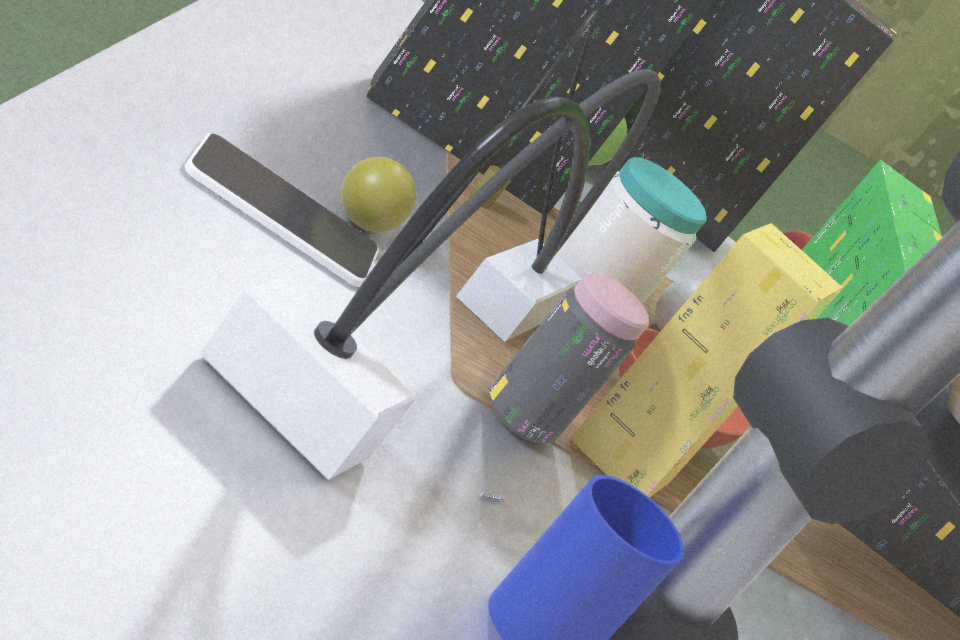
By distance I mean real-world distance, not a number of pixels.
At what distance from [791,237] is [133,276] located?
2.973 ft

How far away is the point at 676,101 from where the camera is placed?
183.2cm

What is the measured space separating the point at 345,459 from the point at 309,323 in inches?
3.37

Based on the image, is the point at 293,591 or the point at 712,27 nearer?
the point at 293,591

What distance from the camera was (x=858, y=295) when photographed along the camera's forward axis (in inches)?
59.39

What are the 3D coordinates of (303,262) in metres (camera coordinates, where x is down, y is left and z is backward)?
(-0.041, 0.124, -1.301)

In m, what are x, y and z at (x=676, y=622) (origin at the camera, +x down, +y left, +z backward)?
(0.189, -0.123, -1.152)

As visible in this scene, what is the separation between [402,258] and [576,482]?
296 mm

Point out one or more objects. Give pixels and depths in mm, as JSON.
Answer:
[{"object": "jar", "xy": [568, 358], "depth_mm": 1257}]

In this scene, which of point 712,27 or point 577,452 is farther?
point 712,27

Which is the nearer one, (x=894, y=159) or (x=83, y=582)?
(x=83, y=582)

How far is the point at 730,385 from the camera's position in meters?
1.277

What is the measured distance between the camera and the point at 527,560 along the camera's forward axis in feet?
3.570

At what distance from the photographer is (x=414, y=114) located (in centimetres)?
161.3

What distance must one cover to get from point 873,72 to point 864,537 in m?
4.259

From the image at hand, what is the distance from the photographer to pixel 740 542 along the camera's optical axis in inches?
44.35

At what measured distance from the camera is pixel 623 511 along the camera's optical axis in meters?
1.110

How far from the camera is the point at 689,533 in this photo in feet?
3.745
